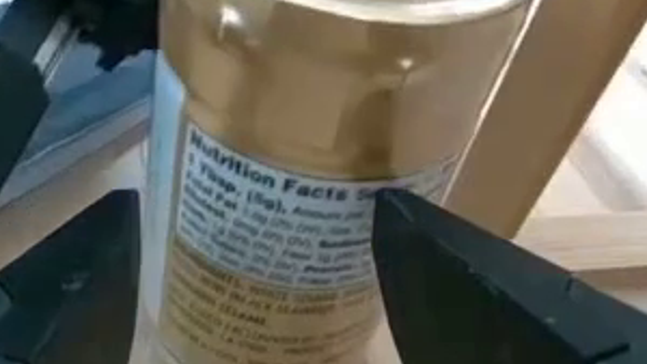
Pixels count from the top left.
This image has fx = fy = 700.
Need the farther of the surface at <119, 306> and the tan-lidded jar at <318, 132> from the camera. the tan-lidded jar at <318, 132>
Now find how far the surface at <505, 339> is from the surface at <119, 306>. 44 millimetres
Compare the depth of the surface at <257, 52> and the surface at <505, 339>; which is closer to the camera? That would be the surface at <505, 339>.
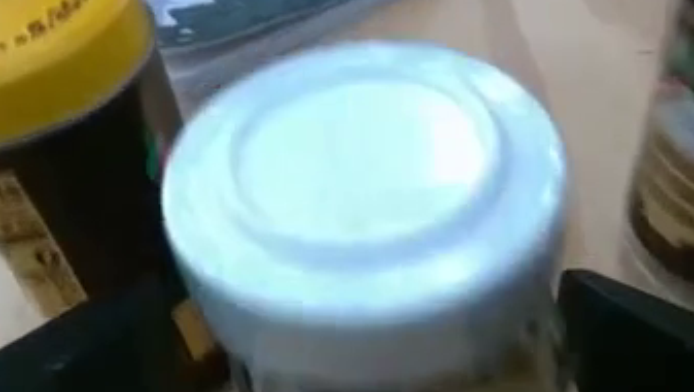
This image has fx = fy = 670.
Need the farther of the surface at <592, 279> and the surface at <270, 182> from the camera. the surface at <592, 279>
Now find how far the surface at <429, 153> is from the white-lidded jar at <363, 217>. 12 millimetres
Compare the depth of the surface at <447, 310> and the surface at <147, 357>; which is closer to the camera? That would be the surface at <447, 310>.
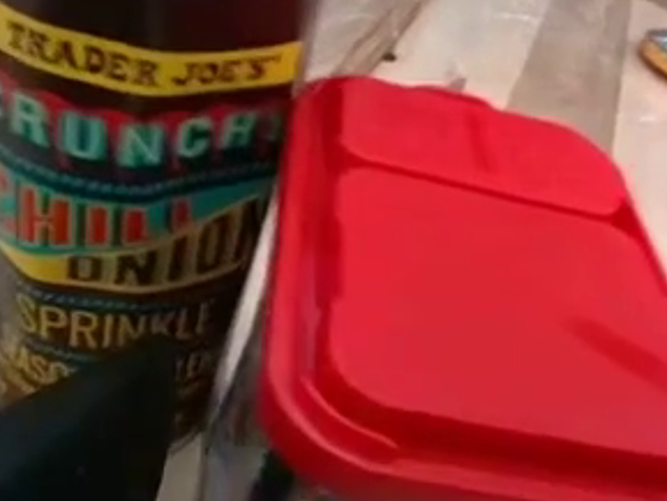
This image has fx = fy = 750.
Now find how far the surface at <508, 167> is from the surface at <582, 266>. 18 millimetres
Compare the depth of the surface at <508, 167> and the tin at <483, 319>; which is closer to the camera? That would be the tin at <483, 319>.
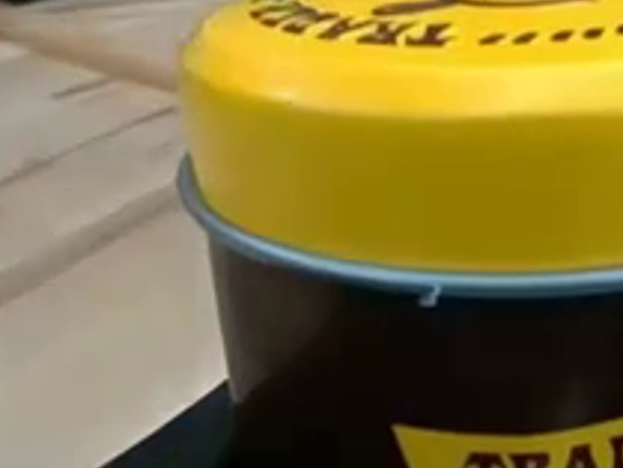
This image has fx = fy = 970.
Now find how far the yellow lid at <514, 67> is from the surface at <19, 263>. 271 millimetres
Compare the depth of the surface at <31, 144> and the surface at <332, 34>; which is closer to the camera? That would be the surface at <332, 34>.
